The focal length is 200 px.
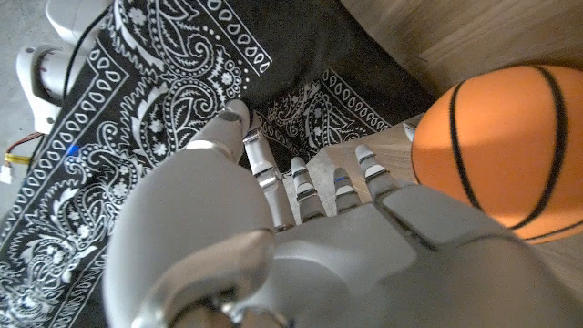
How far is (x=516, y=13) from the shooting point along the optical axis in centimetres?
15.2

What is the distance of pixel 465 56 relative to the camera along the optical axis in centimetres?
20.1

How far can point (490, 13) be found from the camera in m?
0.168

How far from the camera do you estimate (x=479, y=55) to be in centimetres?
19.1

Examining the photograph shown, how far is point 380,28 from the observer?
0.899 ft

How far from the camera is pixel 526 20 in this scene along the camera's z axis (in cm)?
14.9

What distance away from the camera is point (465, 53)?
200 millimetres

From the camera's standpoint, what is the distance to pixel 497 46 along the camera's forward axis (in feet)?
0.575
